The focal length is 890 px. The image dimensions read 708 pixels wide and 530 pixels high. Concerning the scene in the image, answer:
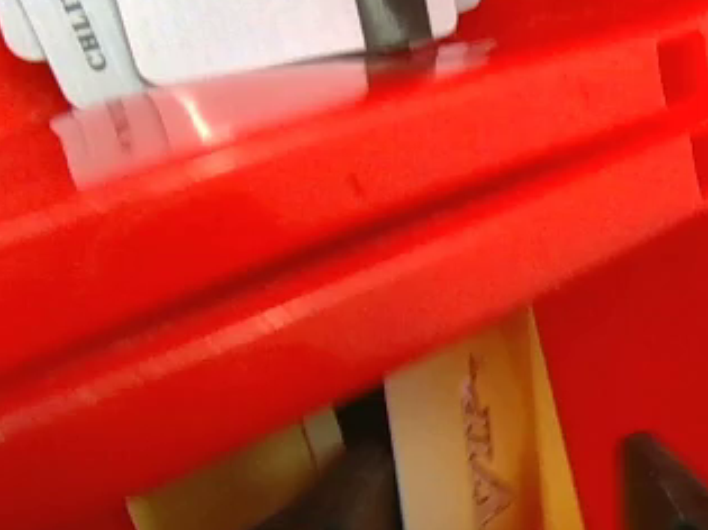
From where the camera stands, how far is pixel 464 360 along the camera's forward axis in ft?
0.474

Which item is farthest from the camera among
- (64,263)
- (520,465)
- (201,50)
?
(520,465)

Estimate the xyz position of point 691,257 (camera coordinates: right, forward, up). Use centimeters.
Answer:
(5.1, 12.8, 0.2)

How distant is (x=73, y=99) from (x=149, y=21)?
0.049 feet

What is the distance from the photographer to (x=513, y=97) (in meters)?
0.077

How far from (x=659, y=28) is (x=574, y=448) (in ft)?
0.336

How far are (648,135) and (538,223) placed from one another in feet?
0.056

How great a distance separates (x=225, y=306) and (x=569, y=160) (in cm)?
3.5

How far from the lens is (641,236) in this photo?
0.278 ft

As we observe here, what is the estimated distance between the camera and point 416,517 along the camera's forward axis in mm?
138

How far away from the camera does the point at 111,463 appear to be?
0.211 feet

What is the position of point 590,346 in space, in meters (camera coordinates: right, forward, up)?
(0.043, 0.155, -0.015)

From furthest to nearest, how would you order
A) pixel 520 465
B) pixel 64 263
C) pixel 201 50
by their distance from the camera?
pixel 520 465
pixel 201 50
pixel 64 263

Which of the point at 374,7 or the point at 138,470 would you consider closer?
the point at 138,470

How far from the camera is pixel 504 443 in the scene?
6.05 inches

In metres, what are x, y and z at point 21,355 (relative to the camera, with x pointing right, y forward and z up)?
(-0.021, 0.061, -0.006)

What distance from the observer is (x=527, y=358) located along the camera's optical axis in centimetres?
16.1

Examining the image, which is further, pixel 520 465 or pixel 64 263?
pixel 520 465

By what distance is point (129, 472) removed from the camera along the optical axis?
6.5 centimetres

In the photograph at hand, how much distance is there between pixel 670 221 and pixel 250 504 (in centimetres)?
8.1

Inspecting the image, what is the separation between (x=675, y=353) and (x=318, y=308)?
88 millimetres

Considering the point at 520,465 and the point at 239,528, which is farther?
the point at 520,465

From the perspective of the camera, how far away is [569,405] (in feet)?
0.543
